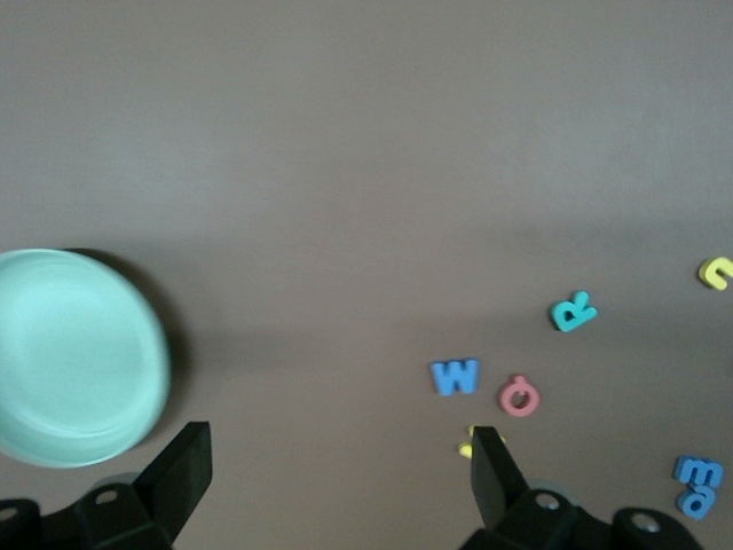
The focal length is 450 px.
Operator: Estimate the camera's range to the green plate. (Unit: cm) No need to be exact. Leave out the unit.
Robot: 40
